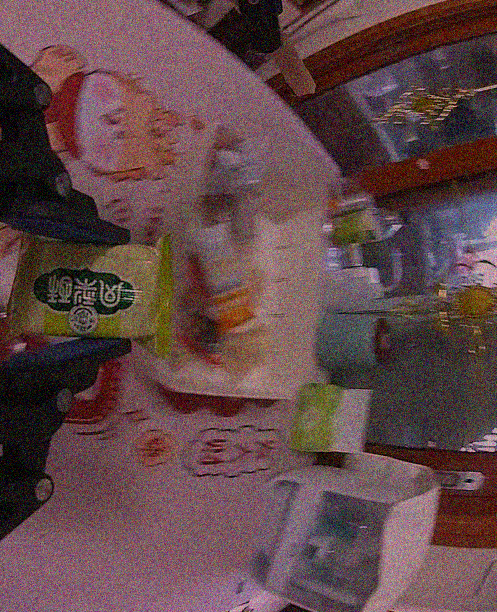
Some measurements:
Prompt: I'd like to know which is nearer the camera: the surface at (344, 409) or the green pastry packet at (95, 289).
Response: the green pastry packet at (95, 289)

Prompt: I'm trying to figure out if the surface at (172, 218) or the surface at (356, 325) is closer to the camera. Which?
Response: the surface at (172, 218)

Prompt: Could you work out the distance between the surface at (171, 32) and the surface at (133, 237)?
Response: 43 centimeters

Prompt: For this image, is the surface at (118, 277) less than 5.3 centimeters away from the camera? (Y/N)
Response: N

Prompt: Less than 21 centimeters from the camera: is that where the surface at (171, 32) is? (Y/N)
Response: N

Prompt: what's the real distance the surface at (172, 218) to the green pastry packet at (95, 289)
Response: 25 centimeters

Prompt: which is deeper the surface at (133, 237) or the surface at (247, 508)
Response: the surface at (247, 508)

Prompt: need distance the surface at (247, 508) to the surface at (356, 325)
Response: 39 centimeters

